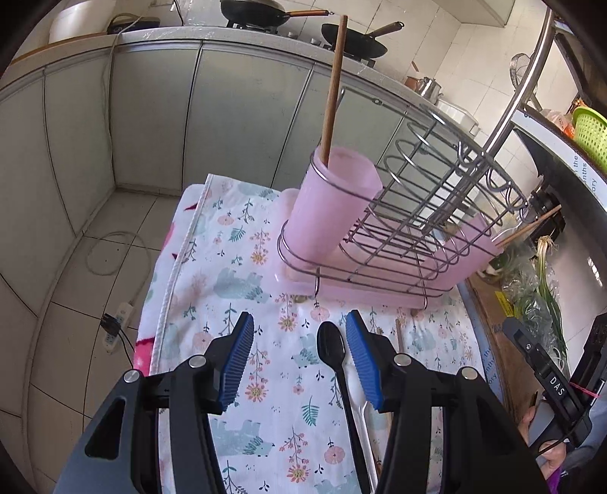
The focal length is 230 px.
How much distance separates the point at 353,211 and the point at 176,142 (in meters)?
0.871

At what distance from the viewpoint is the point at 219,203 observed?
32.3cm

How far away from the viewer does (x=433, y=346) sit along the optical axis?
29.9 centimetres

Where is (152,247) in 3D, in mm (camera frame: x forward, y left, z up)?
(771, 573, 42)

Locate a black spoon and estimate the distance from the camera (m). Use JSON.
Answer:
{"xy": [334, 353], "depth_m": 0.238}

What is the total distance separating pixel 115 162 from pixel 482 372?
54.82 inches

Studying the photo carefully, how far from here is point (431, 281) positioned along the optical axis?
29.2 centimetres

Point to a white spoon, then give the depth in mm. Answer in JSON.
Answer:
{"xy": [360, 408], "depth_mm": 214}

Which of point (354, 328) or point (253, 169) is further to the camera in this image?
point (253, 169)

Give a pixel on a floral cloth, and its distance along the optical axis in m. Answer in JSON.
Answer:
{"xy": [273, 399], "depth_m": 0.199}

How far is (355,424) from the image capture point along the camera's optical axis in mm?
196

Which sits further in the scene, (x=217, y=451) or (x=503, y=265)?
(x=503, y=265)

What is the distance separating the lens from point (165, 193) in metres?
0.917

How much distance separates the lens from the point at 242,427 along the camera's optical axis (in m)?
0.171

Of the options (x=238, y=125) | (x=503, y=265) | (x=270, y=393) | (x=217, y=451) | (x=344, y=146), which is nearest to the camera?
(x=217, y=451)

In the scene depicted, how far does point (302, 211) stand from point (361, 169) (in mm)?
64

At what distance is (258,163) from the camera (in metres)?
0.869

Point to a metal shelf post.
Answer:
(529, 81)

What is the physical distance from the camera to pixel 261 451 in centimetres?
16.0

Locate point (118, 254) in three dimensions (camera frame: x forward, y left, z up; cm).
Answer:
(69.9, 70.2, 1.5)

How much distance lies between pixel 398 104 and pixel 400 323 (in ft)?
2.631

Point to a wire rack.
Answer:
(417, 198)
